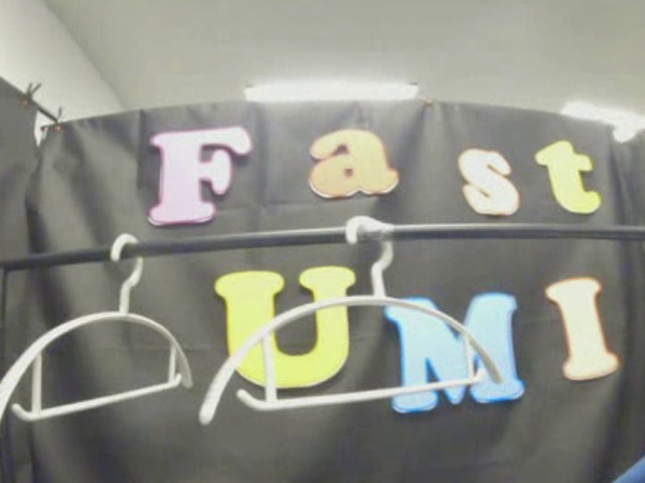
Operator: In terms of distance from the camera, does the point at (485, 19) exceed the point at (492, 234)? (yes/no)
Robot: yes
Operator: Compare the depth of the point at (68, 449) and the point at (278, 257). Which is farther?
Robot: the point at (278, 257)
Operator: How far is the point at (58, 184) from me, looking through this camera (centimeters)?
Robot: 129 cm
